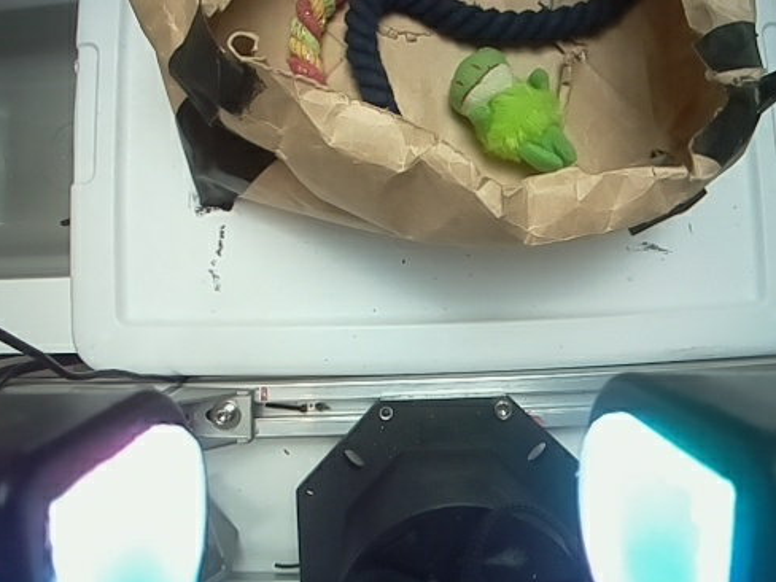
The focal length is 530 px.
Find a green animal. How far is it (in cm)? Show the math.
Location: (514, 113)
Opposite edges: (479, 140), (548, 89)
Size in the image = √((548 - 479)² + (140 - 89)²) = 86 px
True size ≈ 4.5 cm
Depth = focal length × true size / size in the image = 530 × 4.5 / 86 = 27.7 cm
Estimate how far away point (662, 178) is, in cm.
18.8
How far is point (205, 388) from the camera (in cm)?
30.0
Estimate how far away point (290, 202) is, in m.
0.264
